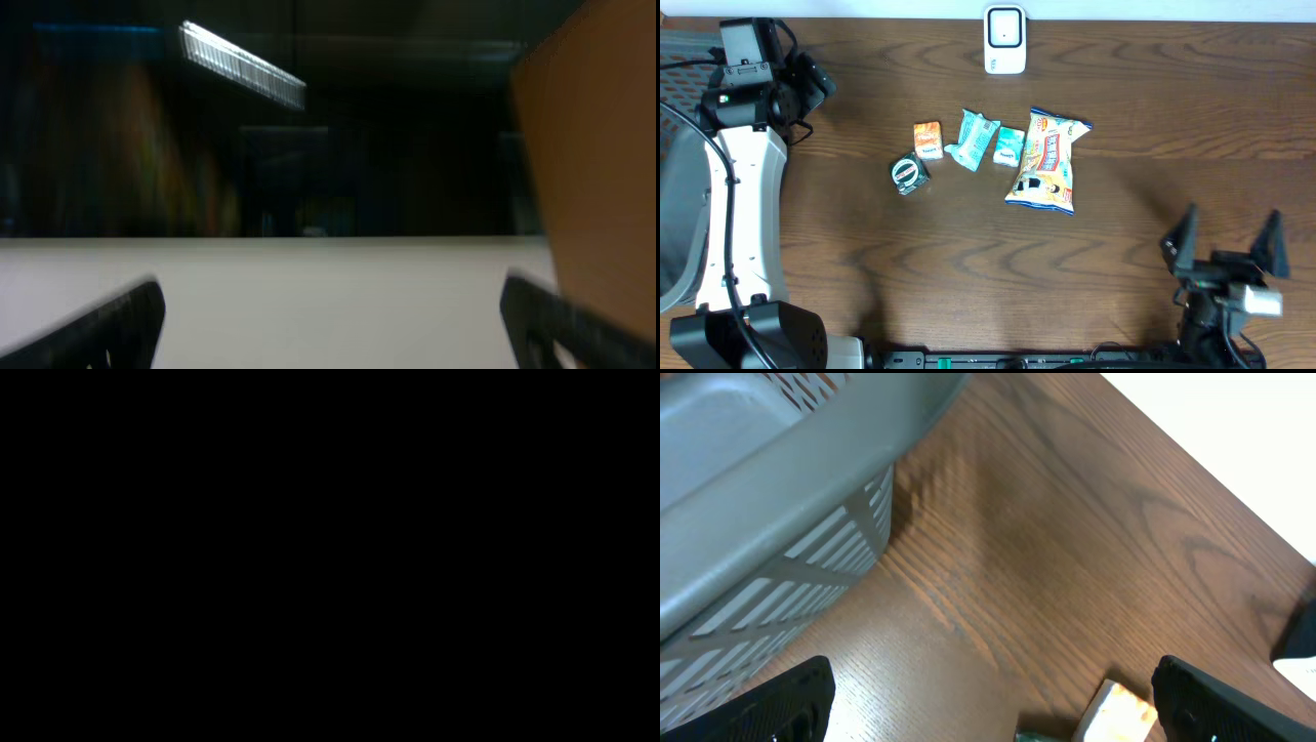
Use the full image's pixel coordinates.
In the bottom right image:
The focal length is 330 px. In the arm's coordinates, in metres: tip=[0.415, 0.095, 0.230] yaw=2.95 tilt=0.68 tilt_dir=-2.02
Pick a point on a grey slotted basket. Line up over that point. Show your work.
Grey slotted basket: pixel (763, 495)
Spot straight below the gripper: (938, 639)
Error right in the picture ≈ -0.057 m
Error up in the picture ≈ 0.044 m
Picture right, in the arm's axes = (cos(yaw), sin(yaw)) = (cos(2.95), sin(2.95)) = (-0.982, 0.190)
Picture up, in the arm's axes = (-sin(yaw), cos(yaw)) = (-0.190, -0.982)
Move = error right · picture right + error up · picture up = -0.057 · (-0.982, 0.190) + 0.044 · (-0.190, -0.982) = (0.048, -0.054) m
Goal = tip + move = (0.415, 0.095) + (0.048, -0.054) = (0.463, 0.041) m
Distance to move = √(0.048² + (-0.054)²) = 0.072 m
Lined up already (within 0.02 m)? 0.072 ≥ 0.02, so no
